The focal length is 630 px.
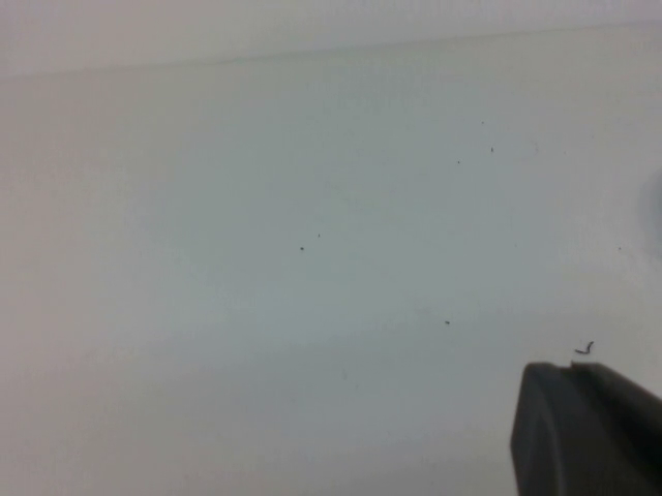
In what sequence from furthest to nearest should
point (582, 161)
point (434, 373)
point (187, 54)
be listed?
point (187, 54)
point (582, 161)
point (434, 373)

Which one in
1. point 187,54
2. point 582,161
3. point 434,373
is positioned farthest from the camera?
point 187,54

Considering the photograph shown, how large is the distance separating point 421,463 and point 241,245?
6.77 inches

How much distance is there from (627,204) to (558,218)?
0.147 ft

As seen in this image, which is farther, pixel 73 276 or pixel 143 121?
pixel 143 121

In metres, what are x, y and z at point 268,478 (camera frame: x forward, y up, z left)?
(0.260, -0.092, 0.027)

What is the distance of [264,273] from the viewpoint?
13.95 inches

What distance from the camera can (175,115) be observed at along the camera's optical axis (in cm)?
49.9

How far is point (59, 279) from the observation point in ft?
1.184

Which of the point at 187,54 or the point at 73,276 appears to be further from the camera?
the point at 187,54

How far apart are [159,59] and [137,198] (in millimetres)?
198

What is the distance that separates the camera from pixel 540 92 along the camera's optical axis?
49.1cm

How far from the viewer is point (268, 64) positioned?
0.558 metres

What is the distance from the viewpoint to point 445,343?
0.308 meters

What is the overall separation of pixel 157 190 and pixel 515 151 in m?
0.244

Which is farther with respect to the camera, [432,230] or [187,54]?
[187,54]

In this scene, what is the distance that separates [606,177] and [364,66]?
0.234 metres

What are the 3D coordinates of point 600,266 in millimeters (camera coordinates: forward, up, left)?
(342, -6, -144)

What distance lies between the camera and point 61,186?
0.434 m

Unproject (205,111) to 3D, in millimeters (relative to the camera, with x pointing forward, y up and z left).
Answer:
(502, 114, 102)

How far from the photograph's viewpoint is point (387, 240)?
369 millimetres

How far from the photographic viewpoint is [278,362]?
0.306m

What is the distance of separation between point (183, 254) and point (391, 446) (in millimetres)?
174
